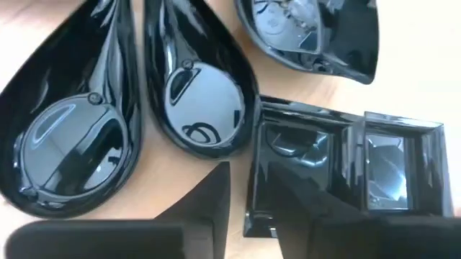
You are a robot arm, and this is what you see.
I need to know whether the square plate at pixel (310, 169) is less than 1.5 centimetres from the hand's fingertips. (yes/no)
no
